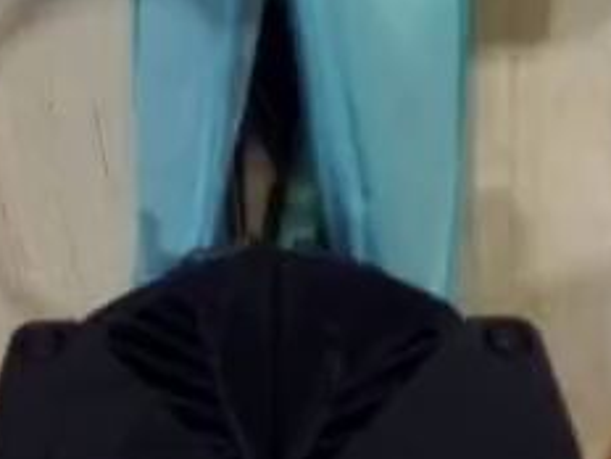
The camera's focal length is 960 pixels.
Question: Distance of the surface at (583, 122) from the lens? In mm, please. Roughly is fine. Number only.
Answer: 288

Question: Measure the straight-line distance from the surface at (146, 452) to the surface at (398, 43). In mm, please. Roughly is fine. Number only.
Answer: 105

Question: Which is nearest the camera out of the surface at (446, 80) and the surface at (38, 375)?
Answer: surface at (38, 375)

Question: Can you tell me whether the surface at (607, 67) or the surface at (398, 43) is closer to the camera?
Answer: surface at (398, 43)

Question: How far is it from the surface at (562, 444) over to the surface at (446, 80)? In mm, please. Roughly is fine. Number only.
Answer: 100

